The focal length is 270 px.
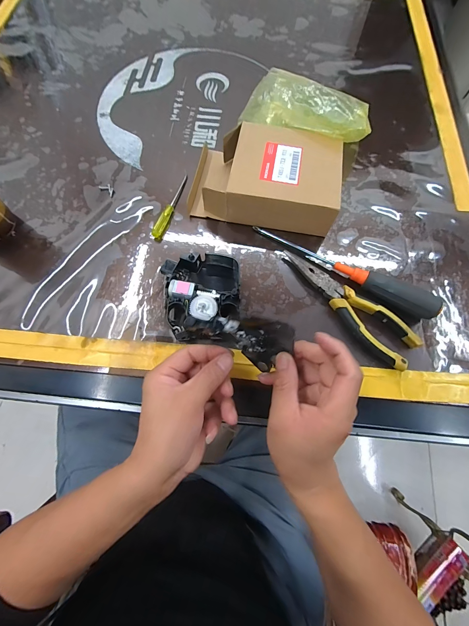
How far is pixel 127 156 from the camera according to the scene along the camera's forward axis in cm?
43.7

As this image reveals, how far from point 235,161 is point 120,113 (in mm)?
281

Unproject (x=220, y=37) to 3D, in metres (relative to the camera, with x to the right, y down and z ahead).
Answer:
(-0.030, -0.588, 0.574)

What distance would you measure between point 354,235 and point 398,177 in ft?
0.473

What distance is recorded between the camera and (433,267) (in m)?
0.372

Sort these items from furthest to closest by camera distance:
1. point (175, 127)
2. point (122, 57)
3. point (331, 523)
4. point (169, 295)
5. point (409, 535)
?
point (409, 535), point (122, 57), point (175, 127), point (169, 295), point (331, 523)

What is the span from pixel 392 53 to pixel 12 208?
77.5cm

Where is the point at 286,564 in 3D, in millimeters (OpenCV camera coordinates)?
(75, 366, 391)

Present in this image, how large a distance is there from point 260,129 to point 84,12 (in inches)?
23.74

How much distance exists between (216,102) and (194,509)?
67.5cm

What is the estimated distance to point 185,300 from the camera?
1.050 feet

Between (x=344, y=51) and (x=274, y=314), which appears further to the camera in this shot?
(x=344, y=51)

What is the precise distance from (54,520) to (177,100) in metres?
0.625

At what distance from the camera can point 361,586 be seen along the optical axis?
9.69 inches

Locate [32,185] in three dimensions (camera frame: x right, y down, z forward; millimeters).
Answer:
(-309, -195, 412)

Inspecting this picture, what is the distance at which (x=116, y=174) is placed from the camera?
0.422 meters

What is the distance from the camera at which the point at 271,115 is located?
42.4 centimetres

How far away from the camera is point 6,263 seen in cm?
37.4

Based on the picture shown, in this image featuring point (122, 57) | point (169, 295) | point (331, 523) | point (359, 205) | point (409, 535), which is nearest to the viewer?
point (331, 523)

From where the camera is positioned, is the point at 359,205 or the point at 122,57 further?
the point at 122,57

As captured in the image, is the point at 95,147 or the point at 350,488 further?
the point at 350,488

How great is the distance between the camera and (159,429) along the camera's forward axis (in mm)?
233

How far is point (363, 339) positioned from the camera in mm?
318
